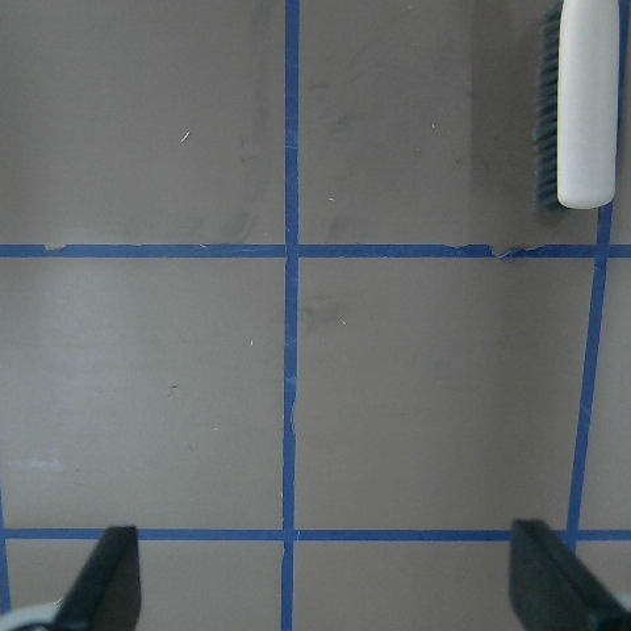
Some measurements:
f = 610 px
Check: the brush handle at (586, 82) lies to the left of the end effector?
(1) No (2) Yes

(1) No

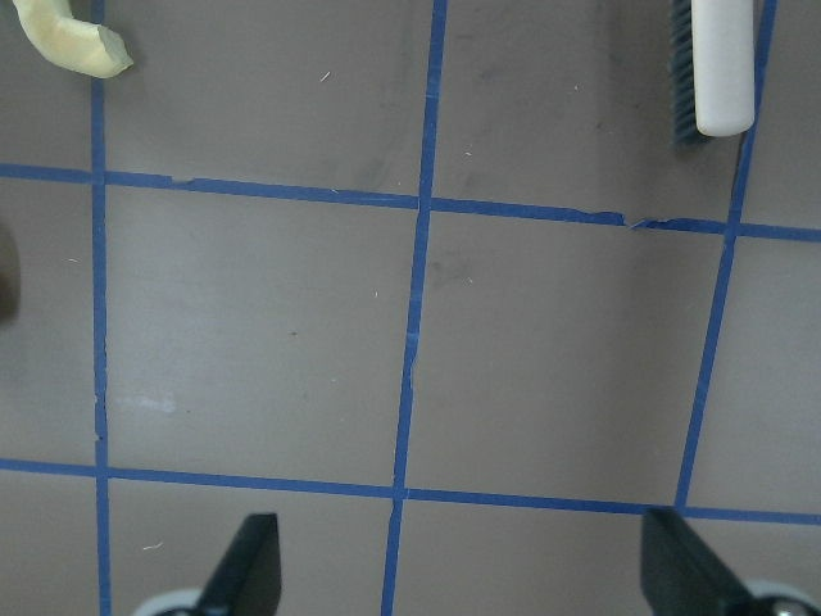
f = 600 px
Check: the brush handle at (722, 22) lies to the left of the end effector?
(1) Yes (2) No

(2) No

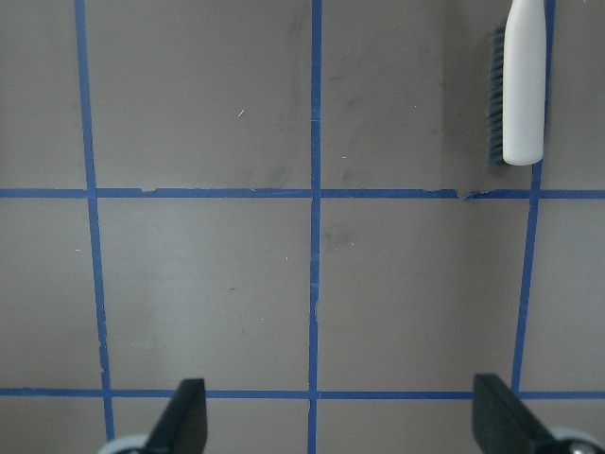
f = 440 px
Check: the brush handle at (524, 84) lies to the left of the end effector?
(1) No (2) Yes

(1) No

